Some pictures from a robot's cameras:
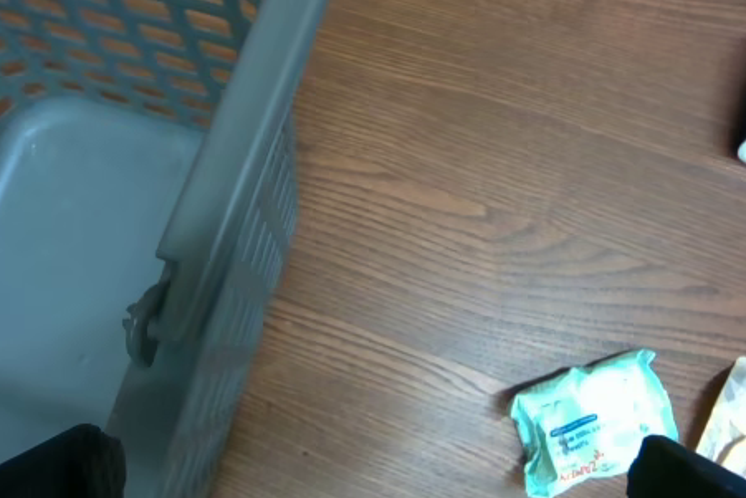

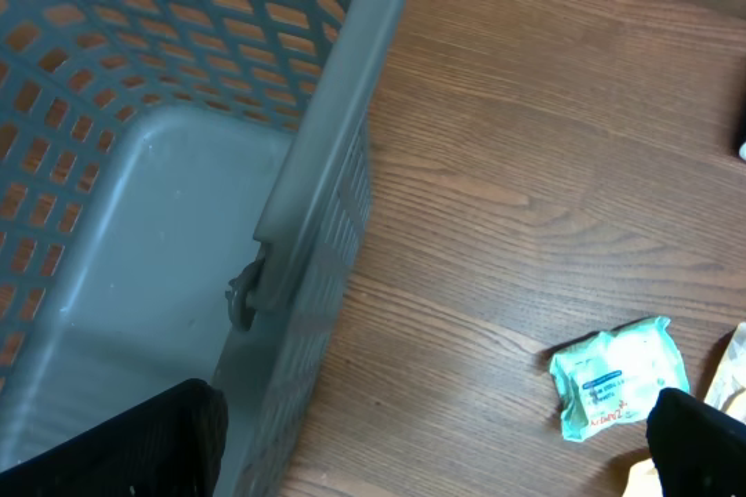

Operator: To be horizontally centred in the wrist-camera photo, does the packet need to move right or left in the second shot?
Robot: left
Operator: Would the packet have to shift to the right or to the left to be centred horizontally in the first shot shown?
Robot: left
